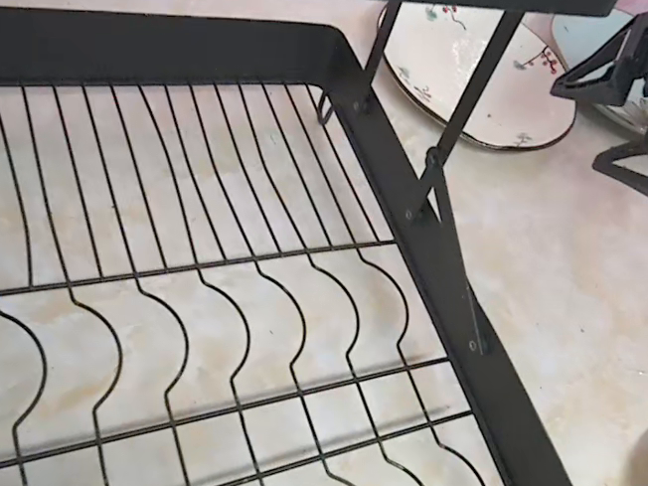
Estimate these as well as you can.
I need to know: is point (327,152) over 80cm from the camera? no
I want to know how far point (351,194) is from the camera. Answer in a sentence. Point (351,194) sits 50.4cm from the camera.
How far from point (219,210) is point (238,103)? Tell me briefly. Straight-line distance, point (238,103) to point (219,210): 10.4cm.
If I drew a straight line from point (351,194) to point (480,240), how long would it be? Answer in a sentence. The segment joining point (351,194) and point (480,240) has a length of 10.6cm.
